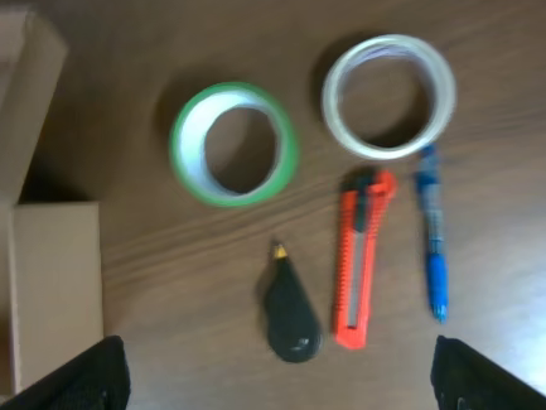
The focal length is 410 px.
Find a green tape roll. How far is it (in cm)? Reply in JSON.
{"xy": [232, 95], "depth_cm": 30.6}
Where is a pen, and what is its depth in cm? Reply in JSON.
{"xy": [429, 164], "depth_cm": 32.4}
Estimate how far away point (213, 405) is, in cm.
36.6
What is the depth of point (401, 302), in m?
0.337
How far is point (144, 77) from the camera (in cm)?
35.8
